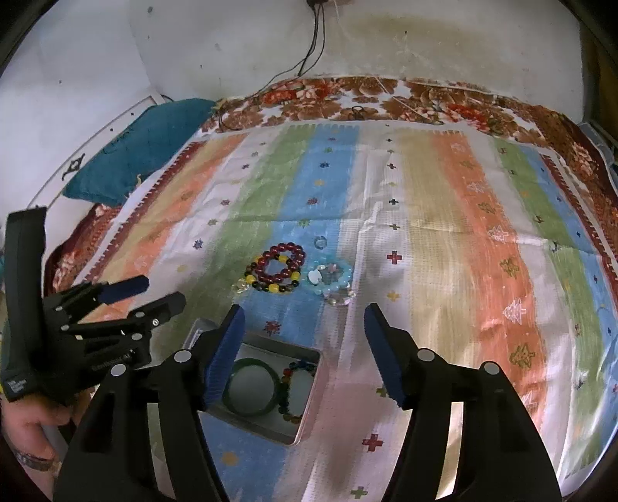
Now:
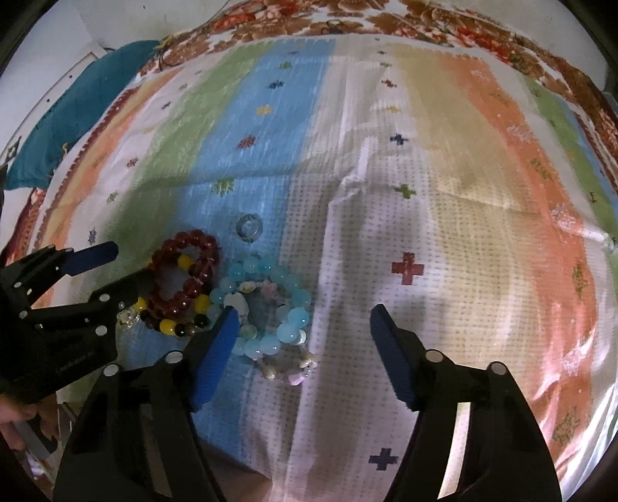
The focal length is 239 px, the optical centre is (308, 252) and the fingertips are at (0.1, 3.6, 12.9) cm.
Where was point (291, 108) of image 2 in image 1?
[335, 182]
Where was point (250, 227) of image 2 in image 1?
[320, 242]
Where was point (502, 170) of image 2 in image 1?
[452, 212]
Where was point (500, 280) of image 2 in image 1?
[443, 262]
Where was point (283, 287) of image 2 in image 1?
[339, 266]
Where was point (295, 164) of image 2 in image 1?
[342, 214]
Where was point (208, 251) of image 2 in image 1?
[299, 252]
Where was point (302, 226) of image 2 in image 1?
[346, 242]
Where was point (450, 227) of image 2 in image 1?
[416, 241]
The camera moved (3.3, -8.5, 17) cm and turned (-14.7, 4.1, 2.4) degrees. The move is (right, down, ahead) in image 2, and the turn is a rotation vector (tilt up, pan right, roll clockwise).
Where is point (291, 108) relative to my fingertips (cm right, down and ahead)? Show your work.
Match in image 1: (335, 182)
Lens distortion: too large to triangulate
Depth ≈ 21.9 cm
Right of the camera ≈ -1.8 cm
Down from the camera ≈ -15.3 cm
Offset = (right, down, depth) - fingertips = (-1.8, -15.3, 21.9) - (0.1, 3.6, 12.9) = (-1.9, -18.9, 9.0) cm
If I closed now, would that point be between the fingertips? no
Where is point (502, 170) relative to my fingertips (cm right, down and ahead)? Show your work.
Match in image 1: (452, 212)
Lens distortion: too large to triangulate
Depth ≈ 15.4 cm
Right of the camera ≈ 17.8 cm
Down from the camera ≈ -7.5 cm
Offset = (right, down, depth) - fingertips = (17.8, -7.5, 15.4) - (0.1, 3.6, 12.9) = (17.7, -11.1, 2.5) cm
If I closed now, would that point be between the fingertips? no
